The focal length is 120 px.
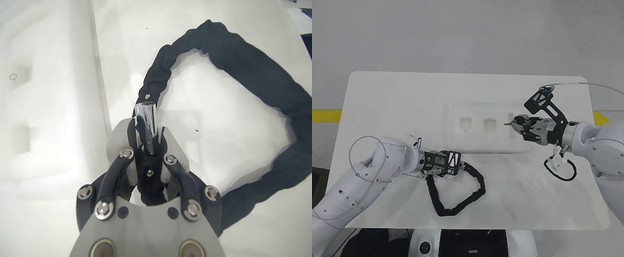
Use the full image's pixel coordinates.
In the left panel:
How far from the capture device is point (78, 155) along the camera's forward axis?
0.347 feet

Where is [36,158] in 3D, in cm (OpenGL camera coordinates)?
(-13.0, -3.2, -12.7)

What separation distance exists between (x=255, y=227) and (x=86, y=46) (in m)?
0.29

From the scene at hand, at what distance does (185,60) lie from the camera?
13.7 centimetres

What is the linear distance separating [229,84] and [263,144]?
0.07 meters

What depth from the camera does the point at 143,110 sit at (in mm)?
99

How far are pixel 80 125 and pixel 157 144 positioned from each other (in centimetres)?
7.4

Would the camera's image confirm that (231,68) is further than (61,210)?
No

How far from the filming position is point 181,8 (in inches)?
5.61

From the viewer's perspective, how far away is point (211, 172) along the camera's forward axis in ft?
0.41

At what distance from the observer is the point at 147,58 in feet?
0.48

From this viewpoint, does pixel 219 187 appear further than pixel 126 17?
No

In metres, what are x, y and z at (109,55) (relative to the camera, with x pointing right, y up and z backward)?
(-0.056, 0.105, -0.158)

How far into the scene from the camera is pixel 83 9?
14.9 centimetres

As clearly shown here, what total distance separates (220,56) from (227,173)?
122 mm

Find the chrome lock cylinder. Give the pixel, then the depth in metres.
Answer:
[146,117], 0.100 metres

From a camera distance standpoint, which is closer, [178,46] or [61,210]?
[178,46]

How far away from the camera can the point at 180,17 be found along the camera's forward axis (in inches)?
5.59
